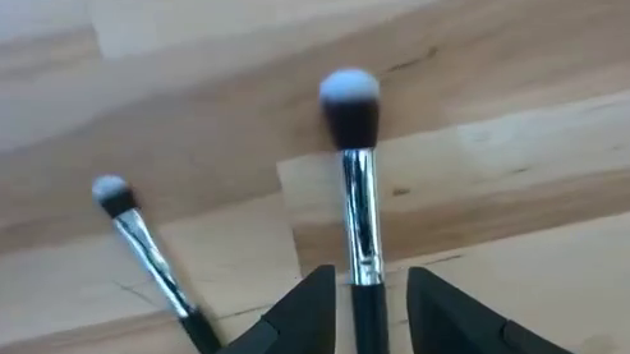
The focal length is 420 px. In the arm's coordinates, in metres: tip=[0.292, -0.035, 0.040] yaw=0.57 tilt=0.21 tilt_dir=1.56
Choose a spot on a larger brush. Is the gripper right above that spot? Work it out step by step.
Larger brush: at (358, 238)
Going straight down, the gripper lands at: (359, 254)
Offset right in the picture: about 0.000 m
Offset up in the picture: about 0.005 m
Picture right, in the arm's axes = (cos(yaw), sin(yaw)) = (cos(0.57), sin(0.57)) = (0.842, 0.540)
Picture up, in the arm's axes = (-sin(yaw), cos(yaw)) = (-0.540, 0.842)
Move = offset right * picture right + offset up * picture up = 0.000 * (0.842, 0.540) + 0.005 * (-0.540, 0.842) = (-0.003, 0.004) m
New position = tip + move = (0.292, -0.035) + (-0.003, 0.004) = (0.289, -0.031) m
Length of the move = sqrt((-0.003)^2 + 0.004^2) = 0.005 m
Lined up (within 0.02 m)? 0.005 < 0.02, so yes
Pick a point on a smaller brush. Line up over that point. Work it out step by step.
Smaller brush: at (148, 253)
Going straight down, the gripper lands at: (359, 254)
Offset right in the picture: about -0.073 m
Offset up in the picture: about -0.002 m
Picture right, in the arm's axes = (cos(yaw), sin(yaw)) = (cos(0.57), sin(0.57)) = (0.842, 0.540)
Picture up, in the arm's axes = (-sin(yaw), cos(yaw)) = (-0.540, 0.842)
Move = offset right * picture right + offset up * picture up = -0.073 * (0.842, 0.540) + (-0.002) * (-0.540, 0.842) = (-0.060, -0.041) m
New position = tip + move = (0.292, -0.035) + (-0.060, -0.041) = (0.232, -0.076) m
Length of the move = sqrt((-0.060)^2 + (-0.041)^2) = 0.073 m
Lined up before moving (within 0.02 m)? 0.073 >= 0.02, so no
